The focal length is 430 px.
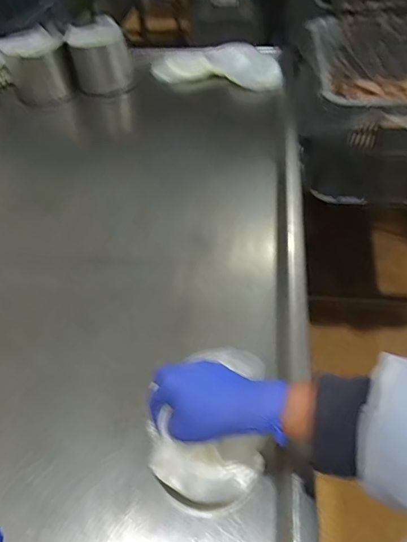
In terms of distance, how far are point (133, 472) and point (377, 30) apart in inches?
48.70

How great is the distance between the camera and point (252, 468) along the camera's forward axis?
425mm

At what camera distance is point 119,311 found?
0.59m

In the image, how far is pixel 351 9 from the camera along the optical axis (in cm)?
121.4

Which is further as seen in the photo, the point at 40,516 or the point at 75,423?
the point at 75,423

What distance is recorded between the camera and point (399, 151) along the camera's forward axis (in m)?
0.93

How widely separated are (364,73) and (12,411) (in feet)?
4.12

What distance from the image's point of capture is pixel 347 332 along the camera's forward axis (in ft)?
4.68

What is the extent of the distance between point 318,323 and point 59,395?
3.573 feet

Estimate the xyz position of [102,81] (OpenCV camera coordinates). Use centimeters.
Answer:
(-23.8, -44.7, 106.0)

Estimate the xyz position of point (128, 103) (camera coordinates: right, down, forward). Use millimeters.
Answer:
(-177, -399, 1065)

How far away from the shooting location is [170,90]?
1.09 m

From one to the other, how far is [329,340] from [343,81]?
0.80m

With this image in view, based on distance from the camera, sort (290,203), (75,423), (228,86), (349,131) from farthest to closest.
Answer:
(228,86) > (349,131) > (290,203) > (75,423)

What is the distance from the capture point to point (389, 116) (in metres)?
0.87

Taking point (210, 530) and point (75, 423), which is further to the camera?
point (75, 423)

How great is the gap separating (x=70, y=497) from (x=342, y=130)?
0.85m

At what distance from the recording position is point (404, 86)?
104.2 cm

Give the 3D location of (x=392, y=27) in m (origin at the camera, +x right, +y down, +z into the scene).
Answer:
(0.495, -0.634, 1.148)

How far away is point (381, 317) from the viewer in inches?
54.99

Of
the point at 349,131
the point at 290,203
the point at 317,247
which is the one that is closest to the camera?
the point at 290,203

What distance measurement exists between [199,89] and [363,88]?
394 millimetres

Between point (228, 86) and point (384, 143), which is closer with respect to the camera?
point (384, 143)
